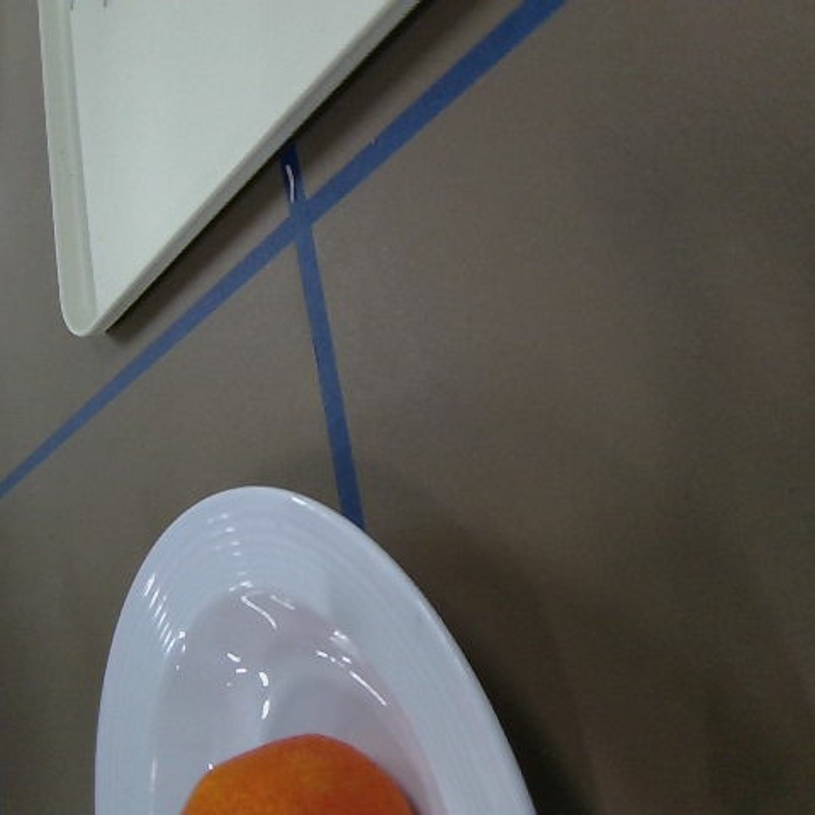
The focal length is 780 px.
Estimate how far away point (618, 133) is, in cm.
18.8
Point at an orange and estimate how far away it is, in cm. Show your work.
Position in the image: (313, 773)
Opposite edges: (206, 774), (387, 774)
Apparent size = 387 − 206 = 181 px
Physical size ≈ 4.9 cm
Depth = focal length × physical size / apparent size = 780 × 4.9 / 181 = 21.1 cm
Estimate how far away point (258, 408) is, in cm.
29.9
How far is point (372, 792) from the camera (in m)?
0.21
